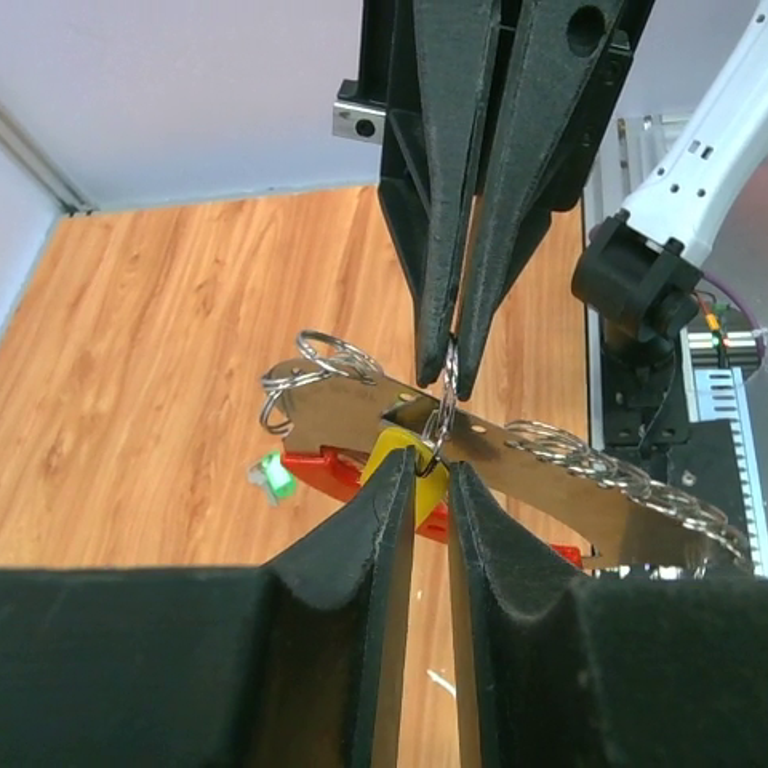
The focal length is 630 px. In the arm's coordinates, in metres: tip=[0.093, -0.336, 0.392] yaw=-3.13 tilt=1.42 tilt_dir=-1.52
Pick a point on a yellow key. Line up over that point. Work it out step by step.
Yellow key: at (429, 492)
Going straight down, the gripper lands at: (429, 470)
Gap right in the picture ≈ -0.001 m
Gap up in the picture ≈ -0.004 m
Picture right, in the arm's axes = (cos(yaw), sin(yaw)) = (cos(-3.13), sin(-3.13)) = (-1.000, -0.012)
Picture up, in the arm's axes = (-sin(yaw), cos(yaw)) = (0.012, -1.000)
Move = gap right * picture right + gap up * picture up = -0.001 * (-1.000, -0.012) + (-0.004) * (0.012, -1.000) = (0.001, 0.004) m
Goal = tip + move = (0.093, -0.336) + (0.001, 0.004) = (0.094, -0.332) m
Distance to move = sqrt(0.001^2 + 0.004^2) = 0.004 m
Already lined up (within 0.02 m)? 0.004 < 0.02, so yes
